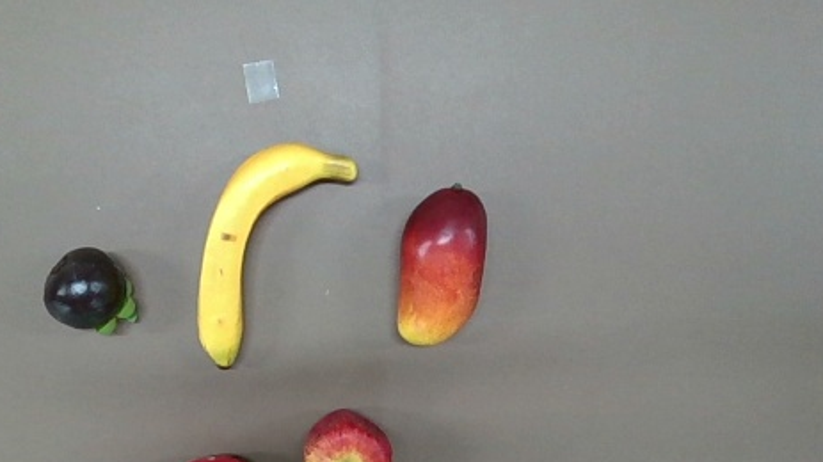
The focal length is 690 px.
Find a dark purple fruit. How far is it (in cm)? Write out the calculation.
Pixel: (86, 288)
Edges: (51, 272), (124, 308)
Size in the image = sqrt((124 - 51)**2 + (308 - 272)**2) = 81 px
True size ~ 5.9 cm
Depth = focal length * true size / size in the image = 690 * 5.9 / 81 = 50.3 cm
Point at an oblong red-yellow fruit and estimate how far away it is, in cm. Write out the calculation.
Pixel: (439, 263)
Edges: (437, 343), (446, 189)
Size in the image = sqrt((446 - 437)**2 + (343 - 189)**2) = 154 px
True size ~ 11.4 cm
Depth = focal length * true size / size in the image = 690 * 11.4 / 154 = 51.1 cm
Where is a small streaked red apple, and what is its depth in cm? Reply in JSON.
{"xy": [349, 455], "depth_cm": 51.9}
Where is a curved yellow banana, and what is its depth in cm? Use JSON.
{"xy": [226, 253], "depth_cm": 52.0}
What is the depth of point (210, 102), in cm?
53.6
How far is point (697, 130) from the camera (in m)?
0.53
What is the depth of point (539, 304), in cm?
55.5
